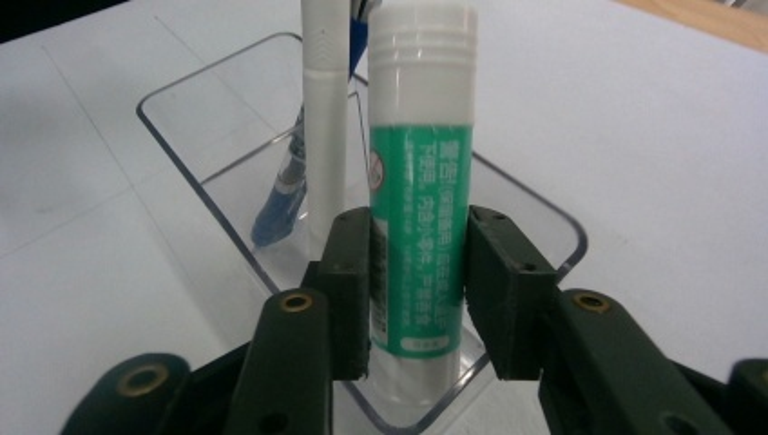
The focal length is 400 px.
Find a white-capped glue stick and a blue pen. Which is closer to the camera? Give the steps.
White-capped glue stick: at (422, 40), depth ≈ 8.1 cm
Blue pen: at (276, 220), depth ≈ 18.3 cm
Depths: 8.1 < 18.3
Closer: white-capped glue stick
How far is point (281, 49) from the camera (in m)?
0.146
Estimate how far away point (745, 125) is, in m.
0.242
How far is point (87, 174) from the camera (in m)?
0.251
